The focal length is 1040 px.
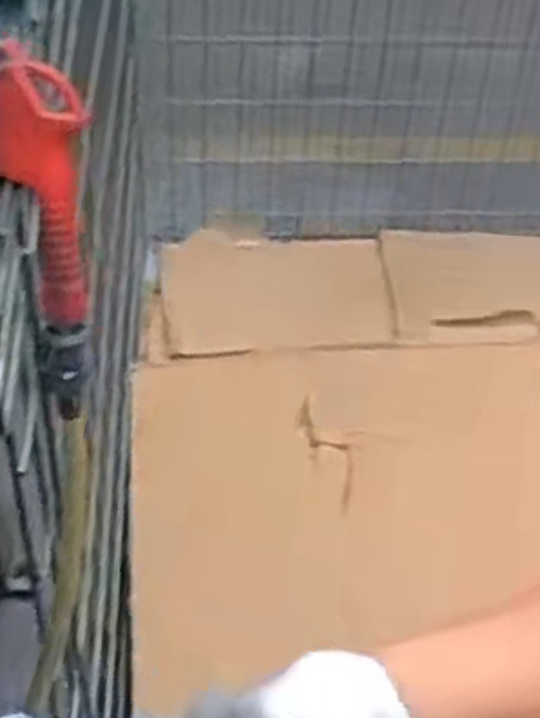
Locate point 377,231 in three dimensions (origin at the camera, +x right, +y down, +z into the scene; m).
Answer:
(0.170, -0.202, 1.637)

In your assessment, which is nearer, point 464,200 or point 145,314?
point 145,314

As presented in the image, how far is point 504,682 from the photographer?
36.9 cm

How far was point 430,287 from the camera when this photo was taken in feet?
5.044

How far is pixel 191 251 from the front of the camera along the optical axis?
158.2cm

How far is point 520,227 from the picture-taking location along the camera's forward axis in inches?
63.72

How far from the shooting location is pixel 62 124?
46.1cm

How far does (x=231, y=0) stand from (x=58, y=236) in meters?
0.973

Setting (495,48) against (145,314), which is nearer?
(145,314)

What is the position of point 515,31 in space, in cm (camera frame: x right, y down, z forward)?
(37.3, -49.6, 155.6)

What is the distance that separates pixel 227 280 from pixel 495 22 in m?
0.551

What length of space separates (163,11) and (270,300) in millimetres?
429

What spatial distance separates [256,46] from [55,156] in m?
1.027

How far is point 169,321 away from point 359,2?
507 millimetres

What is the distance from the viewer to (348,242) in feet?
5.340

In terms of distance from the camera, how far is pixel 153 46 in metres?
1.424

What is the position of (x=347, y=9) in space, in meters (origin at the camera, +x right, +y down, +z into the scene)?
(0.105, -0.473, 1.380)

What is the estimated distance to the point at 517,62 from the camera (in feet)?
5.423

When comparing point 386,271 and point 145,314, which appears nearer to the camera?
point 145,314

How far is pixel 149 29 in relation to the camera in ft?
4.598

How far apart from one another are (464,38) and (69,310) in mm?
1205
